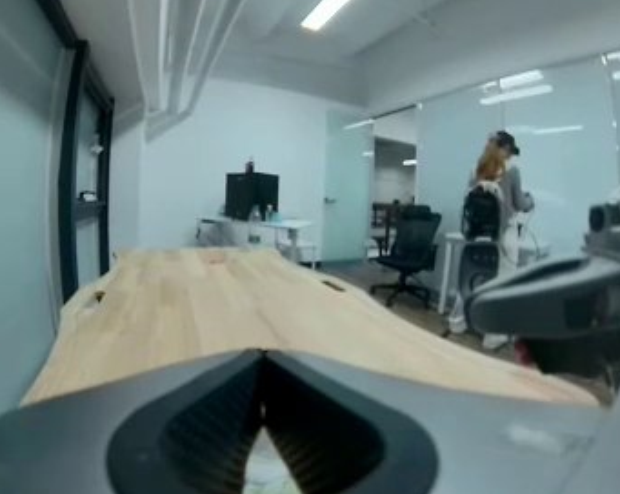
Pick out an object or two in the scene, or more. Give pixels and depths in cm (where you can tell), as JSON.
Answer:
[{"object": "monitor", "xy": [255, 207]}, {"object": "long table", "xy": [217, 307], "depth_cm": 62.6}]

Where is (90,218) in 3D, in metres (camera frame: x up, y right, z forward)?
(0.177, -1.581, 1.594)

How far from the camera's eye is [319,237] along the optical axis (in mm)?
4050

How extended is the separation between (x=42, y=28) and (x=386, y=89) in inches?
162.68

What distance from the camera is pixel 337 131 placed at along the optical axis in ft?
12.948

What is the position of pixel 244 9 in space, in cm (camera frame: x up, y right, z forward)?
(283.1, -67.2, 252.6)

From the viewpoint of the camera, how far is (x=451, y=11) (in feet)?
8.372

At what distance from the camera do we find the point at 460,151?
298.1 cm

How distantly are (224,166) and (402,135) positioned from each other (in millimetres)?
2708

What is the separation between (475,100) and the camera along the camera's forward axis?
271.7 cm

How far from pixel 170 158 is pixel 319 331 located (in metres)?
3.023

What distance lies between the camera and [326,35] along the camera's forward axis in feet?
10.744

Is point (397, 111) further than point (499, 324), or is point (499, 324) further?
point (397, 111)

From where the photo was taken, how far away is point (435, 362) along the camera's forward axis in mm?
472

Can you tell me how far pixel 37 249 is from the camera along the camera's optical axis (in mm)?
830

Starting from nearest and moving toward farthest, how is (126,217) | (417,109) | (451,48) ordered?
(126,217)
(451,48)
(417,109)

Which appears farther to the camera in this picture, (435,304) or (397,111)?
(397,111)

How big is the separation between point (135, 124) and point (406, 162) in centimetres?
372.2
